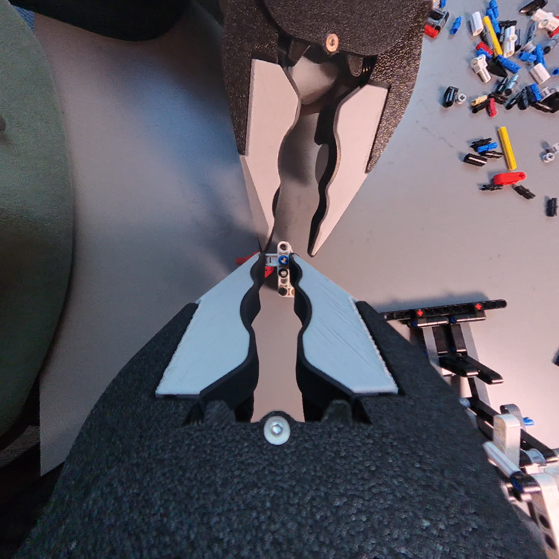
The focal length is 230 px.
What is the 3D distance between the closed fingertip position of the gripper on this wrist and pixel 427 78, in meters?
0.23

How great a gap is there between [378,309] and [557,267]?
166 mm

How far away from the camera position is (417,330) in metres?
0.20

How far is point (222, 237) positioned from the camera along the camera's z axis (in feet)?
0.65

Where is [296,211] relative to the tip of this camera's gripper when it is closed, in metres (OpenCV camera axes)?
(0.015, -0.044, 0.049)

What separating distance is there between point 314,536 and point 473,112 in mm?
312

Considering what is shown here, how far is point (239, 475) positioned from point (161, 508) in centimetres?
1.4

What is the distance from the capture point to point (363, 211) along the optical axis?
0.669 feet

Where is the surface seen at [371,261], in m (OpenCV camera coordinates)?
(0.079, -0.015, 0.201)

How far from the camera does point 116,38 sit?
204 mm

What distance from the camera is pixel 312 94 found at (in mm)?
141

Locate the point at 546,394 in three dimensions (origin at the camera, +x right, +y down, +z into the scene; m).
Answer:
(0.225, 0.097, 0.198)

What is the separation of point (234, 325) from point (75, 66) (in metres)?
0.28

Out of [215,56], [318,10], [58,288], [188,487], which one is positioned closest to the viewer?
[188,487]

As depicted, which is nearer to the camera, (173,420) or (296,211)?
(173,420)

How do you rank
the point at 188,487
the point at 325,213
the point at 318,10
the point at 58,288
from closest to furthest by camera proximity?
the point at 188,487, the point at 318,10, the point at 325,213, the point at 58,288

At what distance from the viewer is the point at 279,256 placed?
0.477ft

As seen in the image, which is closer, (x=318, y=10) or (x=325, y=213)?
(x=318, y=10)

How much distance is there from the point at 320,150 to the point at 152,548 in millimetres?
206

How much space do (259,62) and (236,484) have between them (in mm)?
155

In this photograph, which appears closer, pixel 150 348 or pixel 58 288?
pixel 150 348

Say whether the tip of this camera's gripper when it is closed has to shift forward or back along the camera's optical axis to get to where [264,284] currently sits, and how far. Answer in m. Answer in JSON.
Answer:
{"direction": "forward", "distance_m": 0.044}

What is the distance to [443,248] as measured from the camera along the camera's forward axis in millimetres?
205

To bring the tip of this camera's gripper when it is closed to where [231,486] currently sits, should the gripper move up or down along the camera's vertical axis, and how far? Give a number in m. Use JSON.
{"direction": "down", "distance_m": 0.053}

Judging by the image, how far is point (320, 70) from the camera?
0.429 ft

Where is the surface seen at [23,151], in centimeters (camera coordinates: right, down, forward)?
(-17.8, -8.9, 16.3)

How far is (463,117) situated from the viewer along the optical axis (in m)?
0.21
